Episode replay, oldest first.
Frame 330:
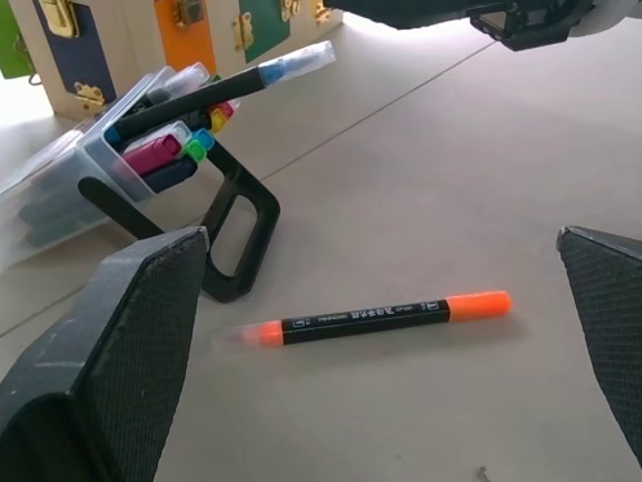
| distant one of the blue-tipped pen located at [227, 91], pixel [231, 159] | pixel [231, 159] |
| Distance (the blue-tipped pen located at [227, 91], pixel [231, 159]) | 75 mm |
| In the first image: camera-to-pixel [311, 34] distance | 497 mm |
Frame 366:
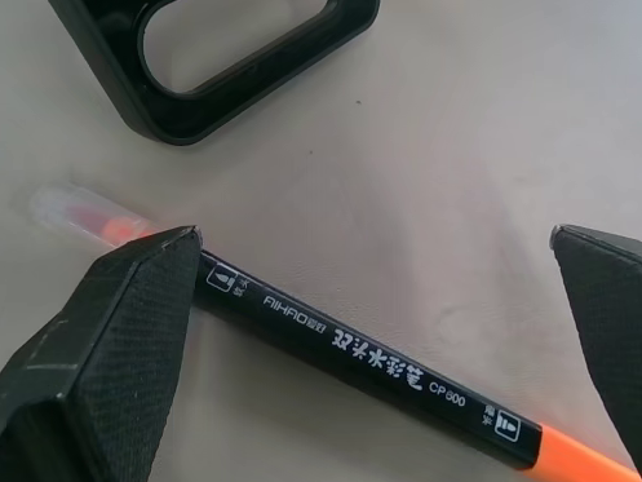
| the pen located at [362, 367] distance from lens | 106 mm |
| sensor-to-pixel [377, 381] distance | 106 mm |
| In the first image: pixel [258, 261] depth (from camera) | 268 mm |
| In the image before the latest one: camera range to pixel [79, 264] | 279 mm |
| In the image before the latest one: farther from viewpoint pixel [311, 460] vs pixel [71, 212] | pixel [71, 212] |
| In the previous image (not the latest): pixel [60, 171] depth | 225 mm |
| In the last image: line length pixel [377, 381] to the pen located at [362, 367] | 4 mm |
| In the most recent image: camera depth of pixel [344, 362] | 106 mm |
